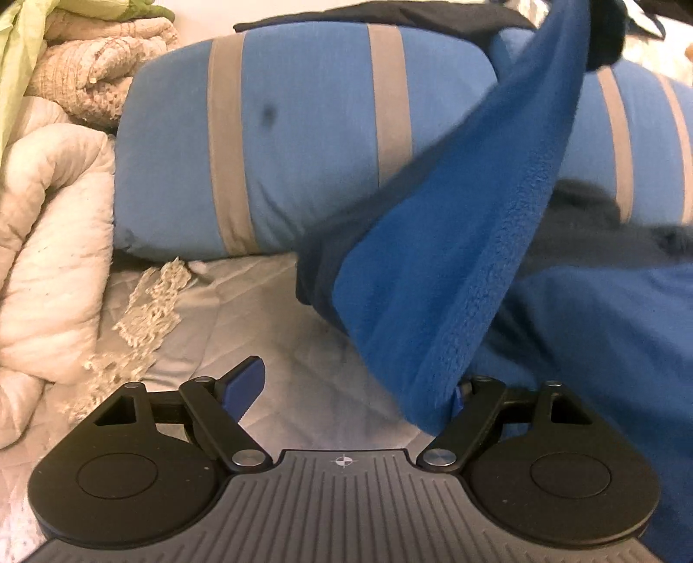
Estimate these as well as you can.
Estimate how far from the lens the bed at [277, 328] is. Reply in plain English.
Answer:
The distance between the camera and the bed at [277, 328] comes out to 28.2 centimeters.
the depth at the surface at [132, 190]? Reply in plain English.
Answer:
The distance from the camera to the surface at [132, 190] is 31.5 centimeters.
Give the depth of the surface at [324, 410] relative to the camera. Reply in plain English.
Answer:
The distance from the camera to the surface at [324, 410] is 20.2 centimeters.
From the bed at [277, 328], how far is the surface at [324, 410]? Reply in plain English.
Answer:
A straight line from the bed at [277, 328] to the surface at [324, 410] would be 10.3 centimeters long.
quick check: the surface at [108, 362] or the surface at [252, 181] closer to cam? Reply in plain English.
Answer:
Between the surface at [108, 362] and the surface at [252, 181], the one closer to the camera is the surface at [108, 362].
I want the depth gap: how far behind the surface at [322, 332] is the surface at [577, 175]? Reply in plain English.
Answer:
Along the viewing axis, the surface at [577, 175] lies beyond the surface at [322, 332] by 6.0 centimeters.
Looking at this photo, what's the depth of the surface at [273, 27]? Reply in plain English.
Answer:
The surface at [273, 27] lies at roughly 30.2 centimeters from the camera.
In the actual world, the surface at [252, 181] is how far from the surface at [273, 27]? Reply in plain English.
Answer:
The distance from the surface at [252, 181] to the surface at [273, 27] is 21.9 centimeters.
